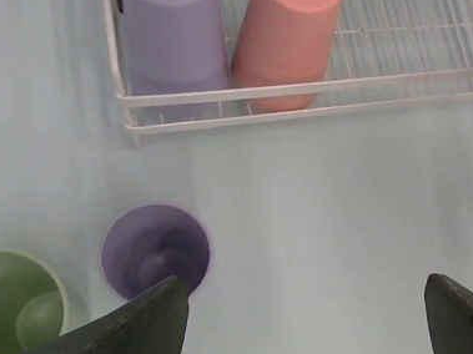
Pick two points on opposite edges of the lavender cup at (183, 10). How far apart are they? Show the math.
Real size ≈ 6.8 cm
Opposite edges: (123, 18), (219, 6)
Apparent size = √((219 − 123)² + (18 − 6)²) = 97 px
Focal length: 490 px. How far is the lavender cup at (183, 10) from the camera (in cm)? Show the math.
Depth = focal length × real size ÷ apparent size = 490 × 6.8 ÷ 97 = 34.4 cm
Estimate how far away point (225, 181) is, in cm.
46.9
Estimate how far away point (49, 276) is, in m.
0.332
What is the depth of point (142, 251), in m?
0.420
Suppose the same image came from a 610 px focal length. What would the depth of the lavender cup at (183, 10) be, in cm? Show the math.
Depth = focal length × real size ÷ apparent size = 610 × 6.8 ÷ 97 = 42.8 cm
